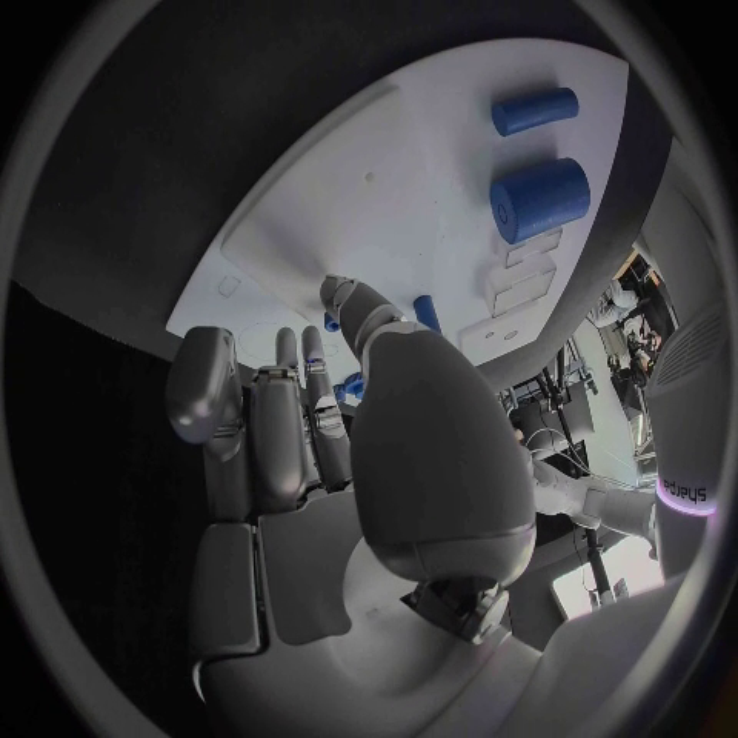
From this vantage point, how far off is the spot at pixel [517, 237]? ~8.9 cm
In terms of distance from the camera, does the spot at pixel [498, 205] exceed the spot at pixel [511, 279]? Nope
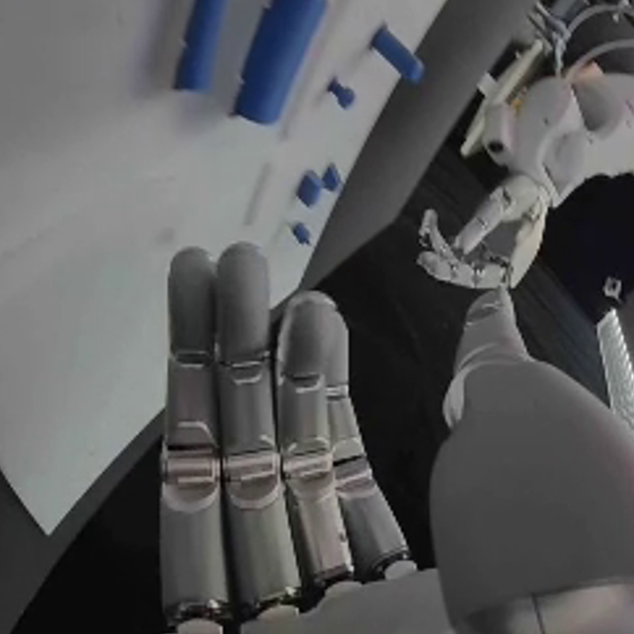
From this vantage point, how far off is the spot at pixel [182, 166]? ~18.9 cm
In terms of distance from the camera, does the spot at pixel [213, 216] exceed the spot at pixel [208, 85]? Yep
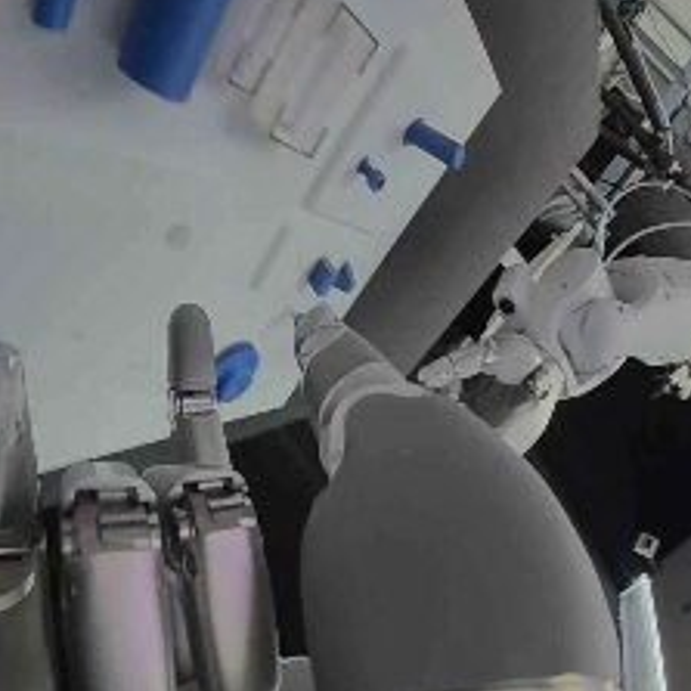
From this vantage point, how far off is the spot at pixel [565, 119]? ~52.9 cm
In terms of distance from the camera, does the spot at pixel [289, 395] exceed the spot at pixel [422, 97]? Yep
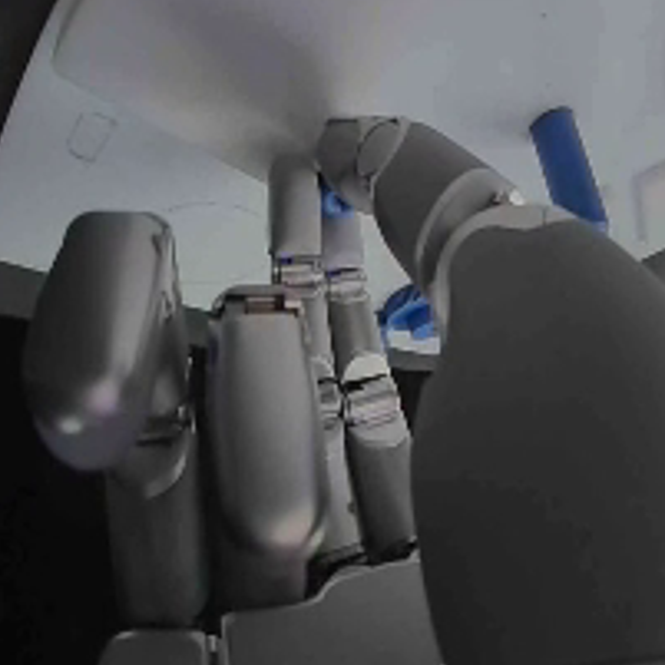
From this vantage point, how far off is the spot at pixel [220, 81]? ~10.3 cm
